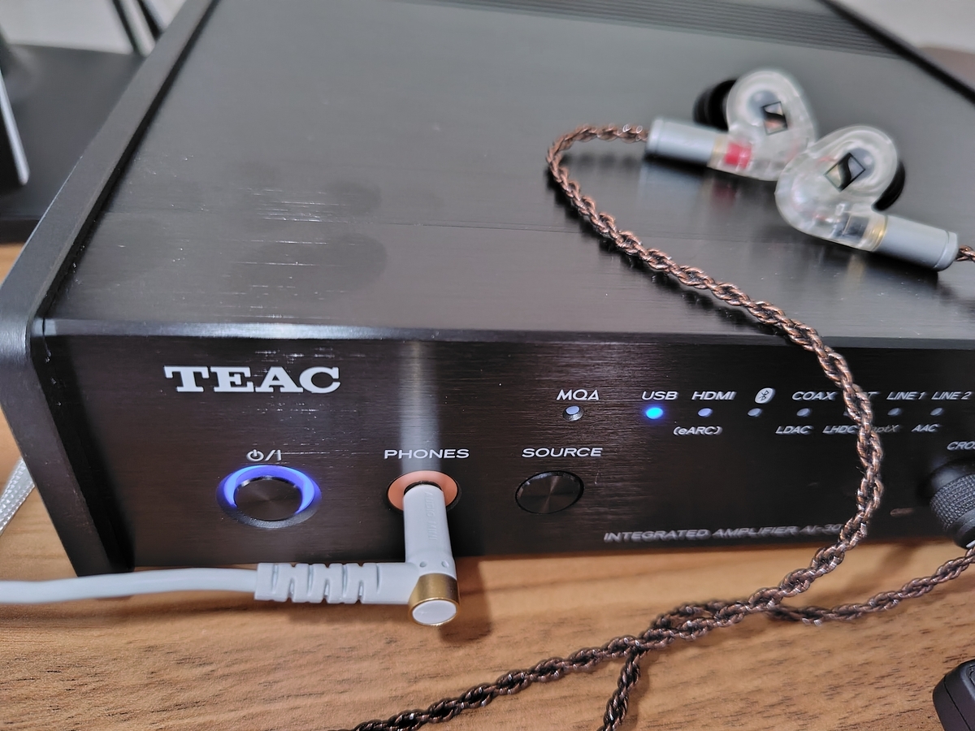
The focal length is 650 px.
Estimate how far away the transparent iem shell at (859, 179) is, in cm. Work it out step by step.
Opposite edges: (775, 187), (958, 239)
True span ≈ 3.4 cm
Apparent span = √((958 - 775)² + (239 - 187)²) = 190 px
Depth = focal length · true span / apparent span = 650 · 3.4 / 190 = 11.6 cm
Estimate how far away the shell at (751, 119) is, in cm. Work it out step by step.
Opposite edges: (646, 152), (794, 79)
True span ≈ 3.3 cm
Apparent span = √((794 - 646)² + (152 - 79)²) = 165 px
Depth = focal length · true span / apparent span = 650 · 3.3 / 165 = 13.0 cm
